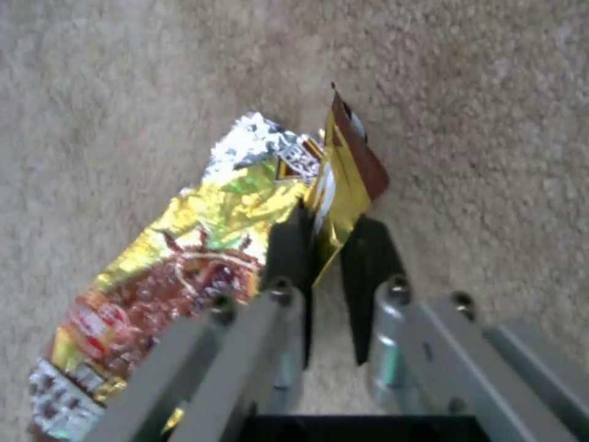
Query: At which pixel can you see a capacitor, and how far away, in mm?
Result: Not in view.
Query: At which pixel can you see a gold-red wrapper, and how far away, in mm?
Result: [202, 258], 131 mm
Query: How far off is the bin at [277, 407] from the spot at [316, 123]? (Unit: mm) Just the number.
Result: No bin in view.
